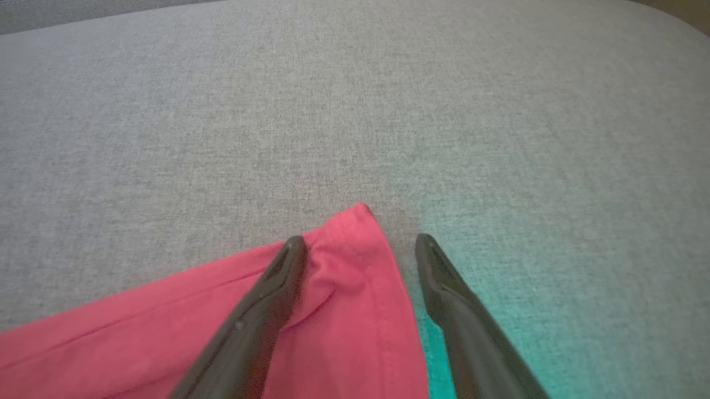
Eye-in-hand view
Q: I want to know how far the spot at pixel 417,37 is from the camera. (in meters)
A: Depth: 0.164 meters.
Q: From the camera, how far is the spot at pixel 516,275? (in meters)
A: Looks like 0.098 meters.
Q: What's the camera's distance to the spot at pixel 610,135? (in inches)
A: About 5.0 inches.
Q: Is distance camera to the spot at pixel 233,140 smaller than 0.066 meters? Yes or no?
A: no
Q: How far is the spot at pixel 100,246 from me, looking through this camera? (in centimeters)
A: 10.0 centimeters from the camera.
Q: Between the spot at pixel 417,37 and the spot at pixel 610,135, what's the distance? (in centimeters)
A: About 11.7 centimeters apart.
